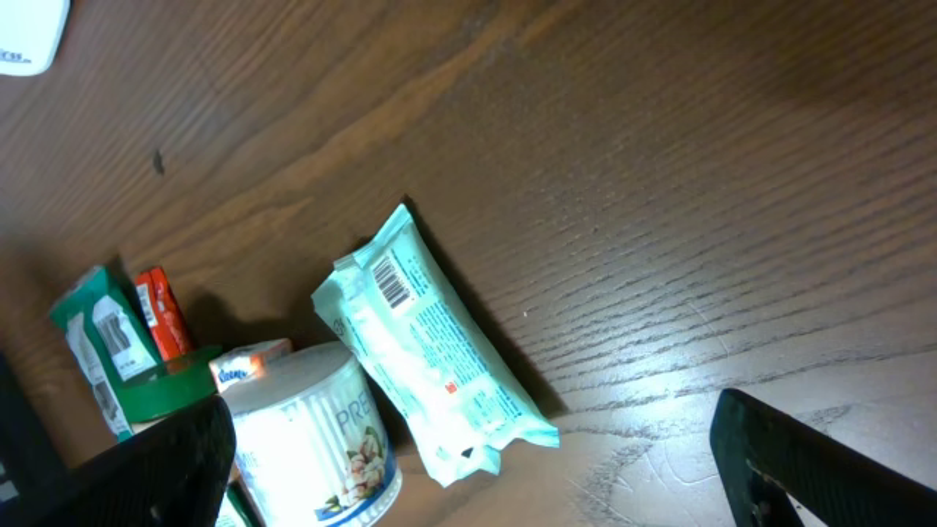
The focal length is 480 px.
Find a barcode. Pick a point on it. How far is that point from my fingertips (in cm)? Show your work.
Where the fingertips would meet: pixel (463, 436), depth ≈ 9.5 cm
Barcode: pixel (396, 292), depth ≈ 23.1 cm
Ahead = object depth - fingertip depth = 23.1 - 9.5 = 13.6 cm
Right of the fingertips ≈ -3.3 cm
Down from the fingertips ≈ -2.0 cm
Straight-line distance = sqrt(ahead^2 + right^2 + down^2) = sqrt(13.6^2 + (-3.3)^2 + (-2.0)^2) = 14.1 cm
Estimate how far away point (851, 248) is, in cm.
16.1
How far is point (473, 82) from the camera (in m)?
0.204
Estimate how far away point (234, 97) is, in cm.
26.9
